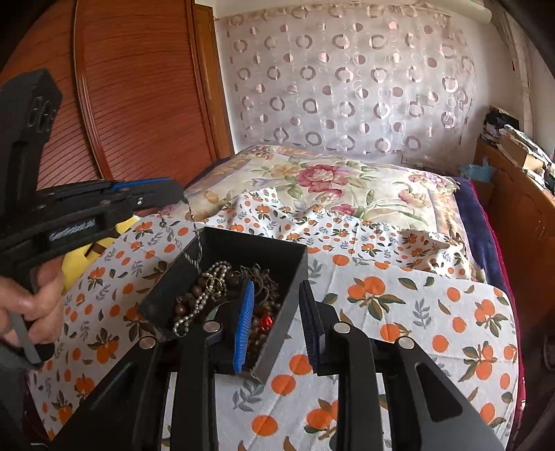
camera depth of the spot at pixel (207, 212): 32.1 in
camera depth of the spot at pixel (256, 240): 8.9 in
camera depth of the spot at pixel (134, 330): 7.9 in
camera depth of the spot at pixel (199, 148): 45.3 in
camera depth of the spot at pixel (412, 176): 37.8 in
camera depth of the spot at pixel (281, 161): 47.6 in
